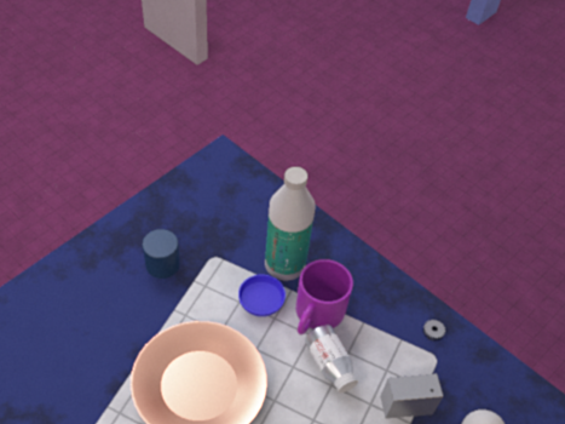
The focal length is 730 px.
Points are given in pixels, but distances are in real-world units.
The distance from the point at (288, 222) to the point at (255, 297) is 14.8 centimetres.
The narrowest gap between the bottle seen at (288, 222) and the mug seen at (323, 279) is 2.8 centimetres.
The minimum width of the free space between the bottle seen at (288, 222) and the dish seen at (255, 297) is 1.2 centimetres.
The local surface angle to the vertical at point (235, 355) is 67°.
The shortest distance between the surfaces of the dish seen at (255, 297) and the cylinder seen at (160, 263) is 10.4 centimetres.
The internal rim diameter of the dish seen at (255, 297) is 6.7 centimetres.
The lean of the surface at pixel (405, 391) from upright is 90°.
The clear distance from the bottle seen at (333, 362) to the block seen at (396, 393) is 3.5 centimetres.
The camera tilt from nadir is 39°.
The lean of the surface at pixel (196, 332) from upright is 66°.
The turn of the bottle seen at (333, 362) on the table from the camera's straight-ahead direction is 30°.
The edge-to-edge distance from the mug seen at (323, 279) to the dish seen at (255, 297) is 1.7 centimetres.
